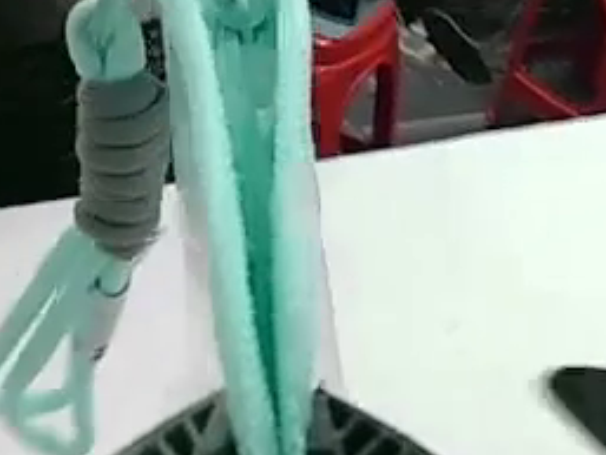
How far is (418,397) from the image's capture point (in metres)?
0.49

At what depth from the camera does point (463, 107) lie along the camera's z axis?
2176 millimetres

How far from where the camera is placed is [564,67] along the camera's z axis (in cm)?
207.1

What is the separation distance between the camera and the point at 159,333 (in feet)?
1.65

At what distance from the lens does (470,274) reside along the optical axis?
0.57 meters

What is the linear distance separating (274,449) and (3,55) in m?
0.79

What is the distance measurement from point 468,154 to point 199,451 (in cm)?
56.4

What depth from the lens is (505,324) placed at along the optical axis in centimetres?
53.8

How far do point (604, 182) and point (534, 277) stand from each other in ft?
0.38

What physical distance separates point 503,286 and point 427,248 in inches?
1.83

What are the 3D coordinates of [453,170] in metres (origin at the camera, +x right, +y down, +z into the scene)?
(0.092, -0.034, 0.645)

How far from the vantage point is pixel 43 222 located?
1.840 feet

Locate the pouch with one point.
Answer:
(251, 180)

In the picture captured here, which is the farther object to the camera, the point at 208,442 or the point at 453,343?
the point at 453,343

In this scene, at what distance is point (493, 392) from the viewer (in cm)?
49.8

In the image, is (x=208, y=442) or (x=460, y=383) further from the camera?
(x=460, y=383)

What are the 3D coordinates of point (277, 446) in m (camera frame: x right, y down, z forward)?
(-0.003, 0.025, 0.120)
